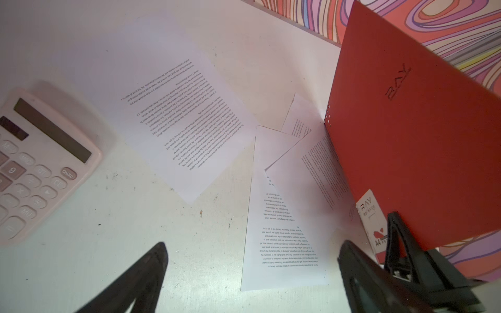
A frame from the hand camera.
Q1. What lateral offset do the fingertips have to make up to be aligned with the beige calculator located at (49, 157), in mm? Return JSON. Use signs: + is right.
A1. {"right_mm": -252}

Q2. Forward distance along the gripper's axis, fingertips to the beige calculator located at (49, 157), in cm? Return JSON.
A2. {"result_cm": 13.6}

